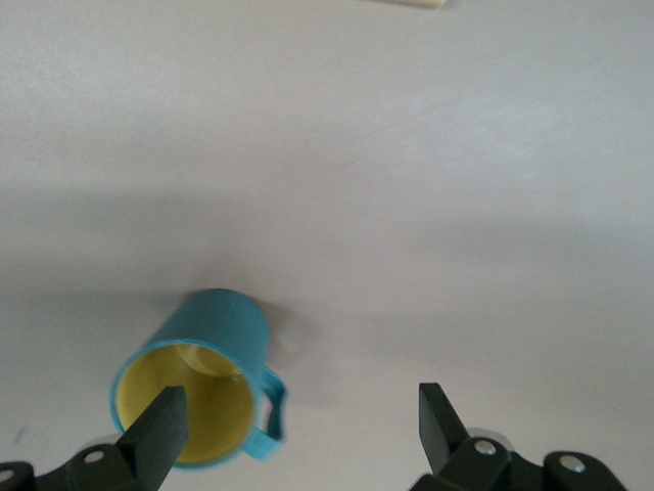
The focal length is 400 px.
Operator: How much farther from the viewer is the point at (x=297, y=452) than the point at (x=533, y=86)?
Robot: 5 cm
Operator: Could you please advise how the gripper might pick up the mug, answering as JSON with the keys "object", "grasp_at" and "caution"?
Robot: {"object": "mug", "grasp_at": "the handle or the rim", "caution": "grip gently, as it is lying on its side and may roll"}
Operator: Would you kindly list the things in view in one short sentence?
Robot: There is a blue and yellow mug, two black gripper fingers, a pale surface and part of a cream-coloured object at the top edge.
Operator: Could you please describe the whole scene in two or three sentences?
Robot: A mug, blue outside and yellow inside, lies on its side on a plain, pale surface, with its open end facing the camera. Two black gripper fingers reach in from the bottom edge, one of them partly in front of the mug. A small part of a cream-coloured object shows at the top edge.
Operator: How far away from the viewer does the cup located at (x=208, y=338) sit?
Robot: 22 cm
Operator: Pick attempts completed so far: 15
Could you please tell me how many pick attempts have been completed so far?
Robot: 15 pick attempts
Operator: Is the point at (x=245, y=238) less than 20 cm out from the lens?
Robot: No
